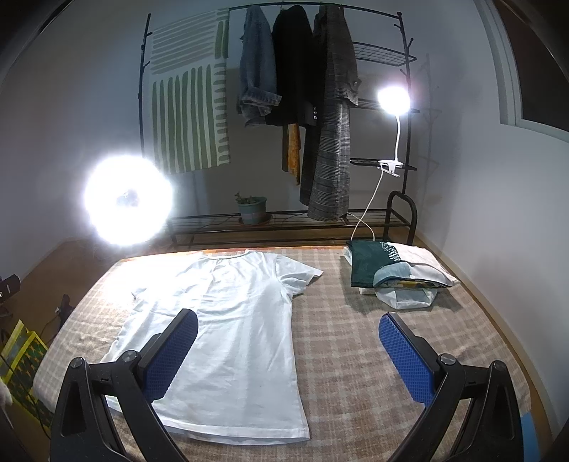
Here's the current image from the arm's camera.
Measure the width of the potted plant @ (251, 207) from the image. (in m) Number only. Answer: 0.131
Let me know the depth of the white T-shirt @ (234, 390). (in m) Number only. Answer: 0.275
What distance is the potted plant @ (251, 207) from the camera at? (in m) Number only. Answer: 1.039
